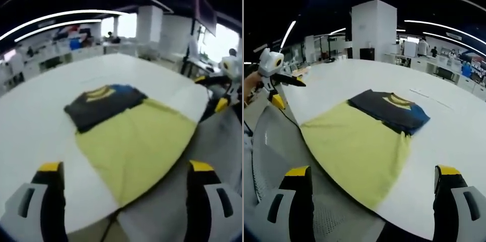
I'd like to know the distance between point (439, 41) and the yellow template sheet at (357, 149).
Answer:
7.248 m
Camera-wise, the yellow template sheet at (357, 149) or point (439, 41), which is closer?
Answer:
The yellow template sheet at (357, 149)
Looking at this photo, what's the depth of point (379, 84)?
Answer:
0.633 m
What's the distance between point (453, 96) and point (379, 84)?
Answer:
0.534 m
Point (379, 44) — depth?
Answer:
2.402 m
